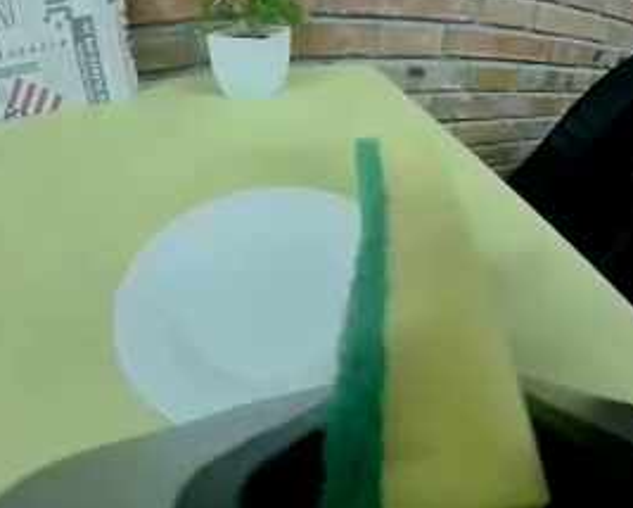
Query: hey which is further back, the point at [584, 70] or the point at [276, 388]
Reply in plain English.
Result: It would be the point at [584, 70].
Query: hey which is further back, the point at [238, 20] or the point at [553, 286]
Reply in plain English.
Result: It would be the point at [238, 20].
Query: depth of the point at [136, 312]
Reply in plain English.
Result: 177mm or so.
